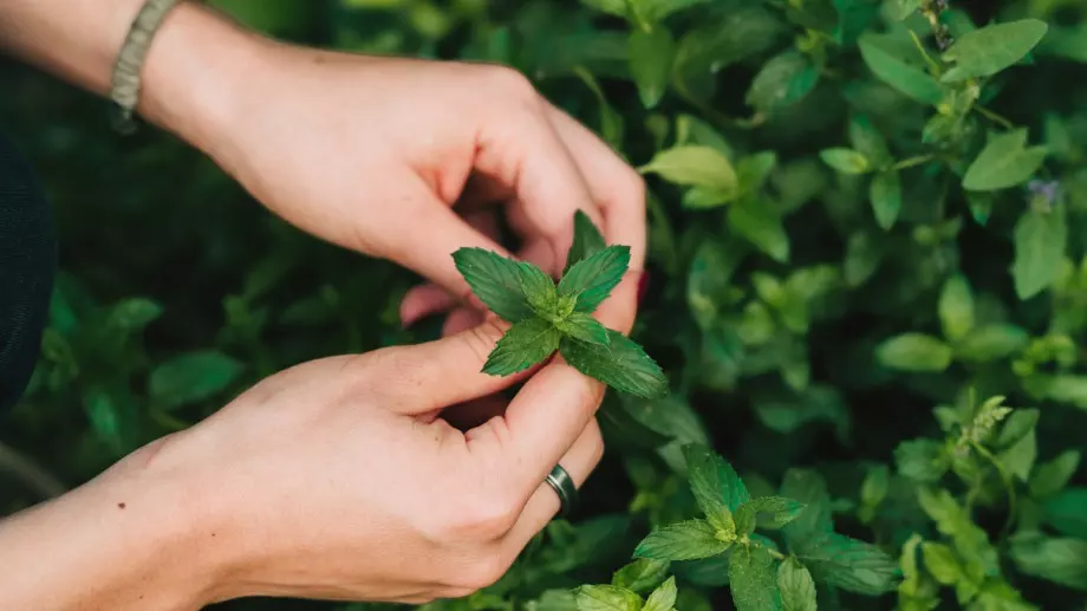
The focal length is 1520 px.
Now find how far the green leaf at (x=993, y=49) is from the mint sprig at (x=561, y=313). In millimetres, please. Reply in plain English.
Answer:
About 155 mm, straight-line.
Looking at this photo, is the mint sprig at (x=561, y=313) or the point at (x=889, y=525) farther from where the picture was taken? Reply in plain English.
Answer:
The point at (x=889, y=525) is the more distant one.
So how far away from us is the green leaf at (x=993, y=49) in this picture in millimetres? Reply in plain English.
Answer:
The green leaf at (x=993, y=49) sits about 464 mm away.
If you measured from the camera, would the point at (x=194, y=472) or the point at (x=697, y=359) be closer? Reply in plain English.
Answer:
Should be the point at (x=194, y=472).
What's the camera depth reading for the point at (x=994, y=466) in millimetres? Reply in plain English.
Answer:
Looks like 517 mm.
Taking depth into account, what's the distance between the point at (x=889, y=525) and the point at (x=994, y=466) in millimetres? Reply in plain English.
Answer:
roughly 41 mm
